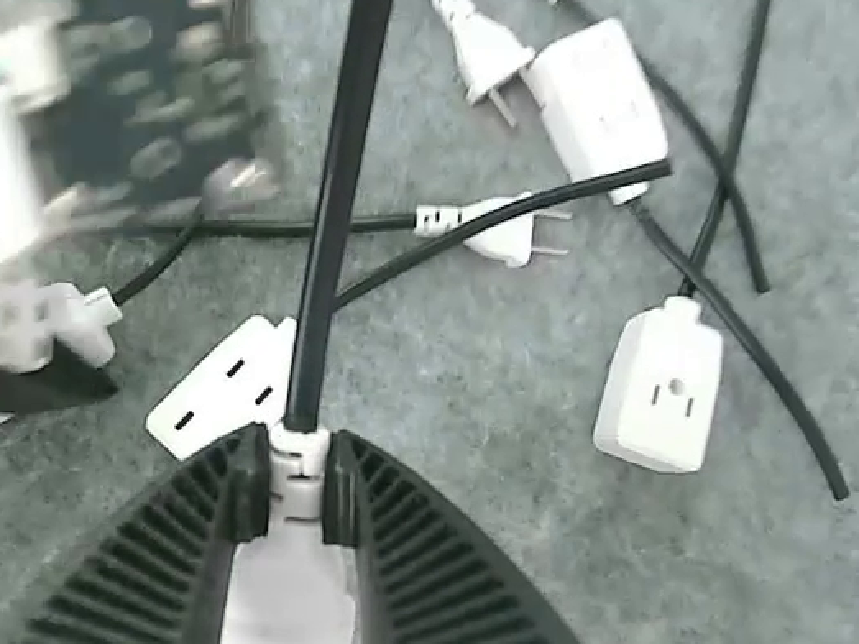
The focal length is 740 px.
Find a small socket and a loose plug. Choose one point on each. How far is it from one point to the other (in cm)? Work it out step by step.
Small socket: at (661, 383), depth: about 23.9 cm
Loose plug: at (498, 234), depth: about 24.5 cm
Offset across the image: about 7.1 cm
Depth offset = 24.5 - 23.9 = 0.6 cm
Distance = sqrt(offset across the image^2 + depth offset^2) = sqrt(7.1^2 + 0.6^2) = 7.1 cm
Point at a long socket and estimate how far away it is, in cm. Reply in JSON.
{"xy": [597, 102], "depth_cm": 24.1}
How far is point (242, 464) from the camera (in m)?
0.12
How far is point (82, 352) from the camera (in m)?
0.22
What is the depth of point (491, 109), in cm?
26.0
